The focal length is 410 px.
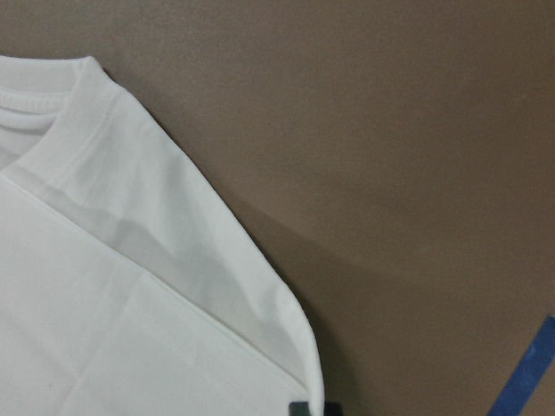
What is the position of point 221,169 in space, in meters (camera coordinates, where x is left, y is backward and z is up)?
(0.026, -0.190, 0.018)

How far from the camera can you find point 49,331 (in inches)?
7.88

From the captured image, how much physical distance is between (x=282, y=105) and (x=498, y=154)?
94 mm

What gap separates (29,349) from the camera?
202mm

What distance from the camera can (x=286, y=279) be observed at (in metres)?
0.183

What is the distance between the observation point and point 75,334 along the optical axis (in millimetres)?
198

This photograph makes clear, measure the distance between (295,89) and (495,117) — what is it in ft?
0.281

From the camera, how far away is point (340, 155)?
0.593ft

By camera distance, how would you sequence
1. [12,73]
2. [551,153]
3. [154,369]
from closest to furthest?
[551,153]
[154,369]
[12,73]

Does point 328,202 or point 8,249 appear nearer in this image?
point 328,202

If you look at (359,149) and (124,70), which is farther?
(124,70)

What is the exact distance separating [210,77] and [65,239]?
10.5cm

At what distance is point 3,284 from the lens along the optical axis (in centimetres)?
20.6

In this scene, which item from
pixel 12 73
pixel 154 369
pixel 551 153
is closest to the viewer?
pixel 551 153

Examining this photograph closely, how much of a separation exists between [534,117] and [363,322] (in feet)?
0.363

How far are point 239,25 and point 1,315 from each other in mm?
184

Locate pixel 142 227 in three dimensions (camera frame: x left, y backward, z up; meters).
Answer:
(0.063, -0.195, -0.009)

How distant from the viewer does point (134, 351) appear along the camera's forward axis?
19.1 centimetres

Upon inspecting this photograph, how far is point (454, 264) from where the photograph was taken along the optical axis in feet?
0.559

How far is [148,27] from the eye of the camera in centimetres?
20.0

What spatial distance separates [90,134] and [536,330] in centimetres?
21.6

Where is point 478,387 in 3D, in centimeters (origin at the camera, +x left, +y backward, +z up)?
(-8.2, -16.7, -7.3)

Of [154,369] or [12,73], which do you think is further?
[12,73]
